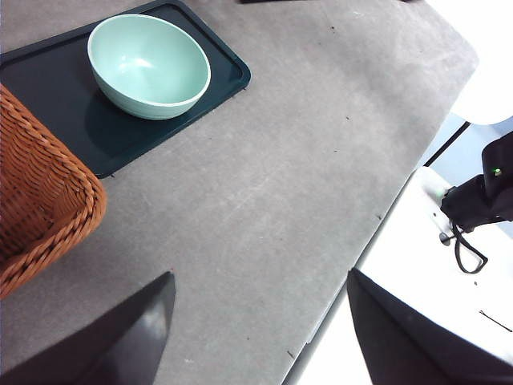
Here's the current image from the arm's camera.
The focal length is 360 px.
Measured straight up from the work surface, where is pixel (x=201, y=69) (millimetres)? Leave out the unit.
45

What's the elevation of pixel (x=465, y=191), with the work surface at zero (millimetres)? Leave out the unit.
44

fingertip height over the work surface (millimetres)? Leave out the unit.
235

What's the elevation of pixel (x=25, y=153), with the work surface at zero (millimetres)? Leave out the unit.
42

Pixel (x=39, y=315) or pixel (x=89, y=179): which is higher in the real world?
pixel (x=89, y=179)

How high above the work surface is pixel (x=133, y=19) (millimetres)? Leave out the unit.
53

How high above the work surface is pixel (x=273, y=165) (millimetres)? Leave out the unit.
0

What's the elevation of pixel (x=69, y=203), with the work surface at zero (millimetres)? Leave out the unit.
41

